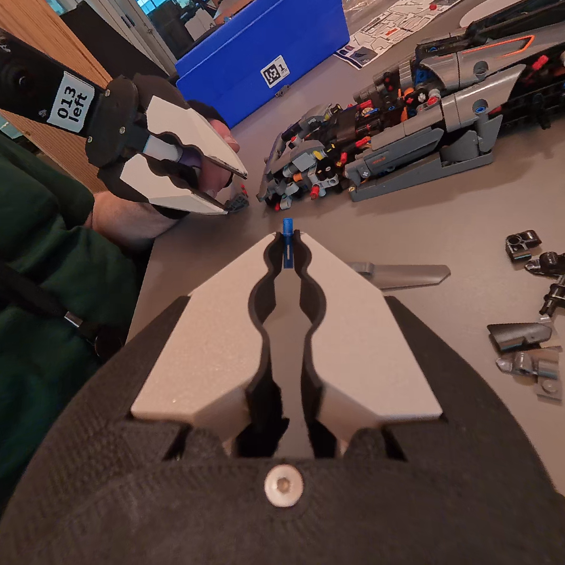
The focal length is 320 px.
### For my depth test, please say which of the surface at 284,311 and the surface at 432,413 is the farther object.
the surface at 284,311

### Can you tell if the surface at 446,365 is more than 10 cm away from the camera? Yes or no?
no

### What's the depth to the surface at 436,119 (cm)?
approx. 20.0 cm

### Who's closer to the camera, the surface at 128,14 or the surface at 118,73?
the surface at 118,73

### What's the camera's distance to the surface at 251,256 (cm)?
approx. 11.3 cm

